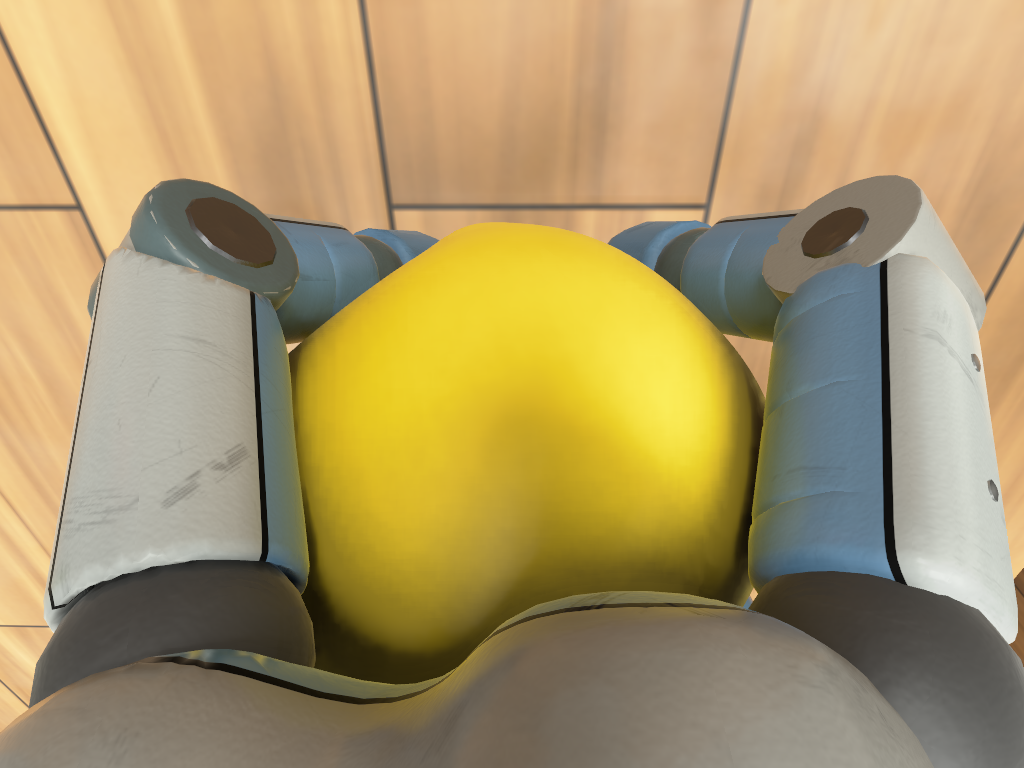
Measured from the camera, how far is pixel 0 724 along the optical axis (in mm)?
489

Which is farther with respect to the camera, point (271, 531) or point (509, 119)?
point (509, 119)

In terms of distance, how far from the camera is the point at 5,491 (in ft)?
1.031

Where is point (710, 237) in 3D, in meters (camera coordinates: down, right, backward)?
(-0.026, 0.035, -0.100)

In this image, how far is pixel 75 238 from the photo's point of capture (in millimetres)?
226

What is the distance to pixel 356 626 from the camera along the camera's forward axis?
2.39 inches

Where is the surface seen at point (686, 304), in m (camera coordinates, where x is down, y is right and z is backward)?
(-0.011, 0.025, -0.080)

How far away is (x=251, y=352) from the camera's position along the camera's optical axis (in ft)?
0.221

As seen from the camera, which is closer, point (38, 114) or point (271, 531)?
point (271, 531)

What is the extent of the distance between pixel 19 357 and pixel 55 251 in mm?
67

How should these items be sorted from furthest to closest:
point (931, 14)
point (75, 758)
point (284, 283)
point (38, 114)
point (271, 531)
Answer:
point (38, 114), point (931, 14), point (284, 283), point (271, 531), point (75, 758)

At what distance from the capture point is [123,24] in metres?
0.182

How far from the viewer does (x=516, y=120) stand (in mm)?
196

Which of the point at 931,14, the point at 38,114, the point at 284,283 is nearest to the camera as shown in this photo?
the point at 284,283

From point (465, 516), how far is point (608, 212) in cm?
18.2

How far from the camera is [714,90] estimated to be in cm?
18.9

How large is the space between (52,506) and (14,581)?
9.4cm

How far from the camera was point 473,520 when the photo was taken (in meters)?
0.055

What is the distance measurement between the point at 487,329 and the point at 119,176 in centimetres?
21.8

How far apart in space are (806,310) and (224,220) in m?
0.079

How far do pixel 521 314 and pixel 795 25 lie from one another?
179mm

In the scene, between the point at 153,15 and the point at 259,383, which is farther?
the point at 153,15

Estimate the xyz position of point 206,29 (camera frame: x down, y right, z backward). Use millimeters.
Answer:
(-115, -99, -182)
